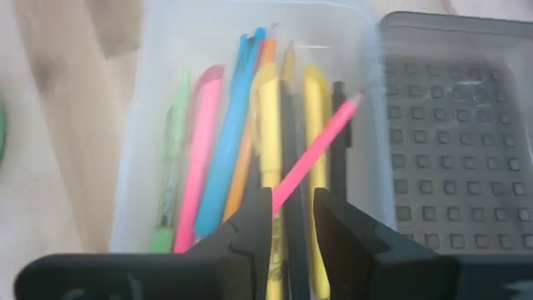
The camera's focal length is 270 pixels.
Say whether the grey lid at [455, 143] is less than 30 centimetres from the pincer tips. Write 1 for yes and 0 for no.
1
